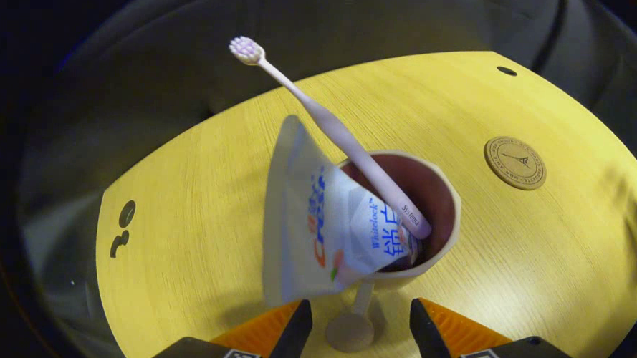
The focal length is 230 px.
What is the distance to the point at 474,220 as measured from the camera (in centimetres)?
17.9

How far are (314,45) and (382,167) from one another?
0.307 m

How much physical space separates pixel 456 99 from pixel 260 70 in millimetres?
315

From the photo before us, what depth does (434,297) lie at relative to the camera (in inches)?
5.78

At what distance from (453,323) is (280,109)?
1.191 ft

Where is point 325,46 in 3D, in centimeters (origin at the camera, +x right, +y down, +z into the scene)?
(-0.1, -25.2, 32.4)

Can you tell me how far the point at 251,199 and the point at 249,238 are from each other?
52 millimetres

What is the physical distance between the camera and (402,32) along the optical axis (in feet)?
1.080

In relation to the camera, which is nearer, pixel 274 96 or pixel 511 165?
pixel 511 165

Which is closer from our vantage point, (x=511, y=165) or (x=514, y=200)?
(x=514, y=200)

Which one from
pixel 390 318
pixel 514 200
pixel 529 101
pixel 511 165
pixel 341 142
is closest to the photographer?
pixel 341 142

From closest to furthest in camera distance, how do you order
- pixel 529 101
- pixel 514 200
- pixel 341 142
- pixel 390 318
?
pixel 341 142 → pixel 390 318 → pixel 514 200 → pixel 529 101

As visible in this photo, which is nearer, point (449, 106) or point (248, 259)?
point (248, 259)

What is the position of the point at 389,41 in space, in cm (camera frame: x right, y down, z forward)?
(11.3, -29.8, 34.5)

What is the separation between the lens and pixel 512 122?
0.247 meters

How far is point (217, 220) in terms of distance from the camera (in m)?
0.242

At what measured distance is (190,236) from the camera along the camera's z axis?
23.7 centimetres

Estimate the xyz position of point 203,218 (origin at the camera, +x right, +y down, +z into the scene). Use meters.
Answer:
(-0.141, 0.048, 0.250)

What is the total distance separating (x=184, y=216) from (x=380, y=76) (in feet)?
1.282

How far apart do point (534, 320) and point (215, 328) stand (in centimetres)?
31.3

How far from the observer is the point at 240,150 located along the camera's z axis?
0.308m

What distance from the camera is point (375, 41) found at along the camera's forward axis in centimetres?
33.9

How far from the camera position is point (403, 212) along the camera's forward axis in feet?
0.385
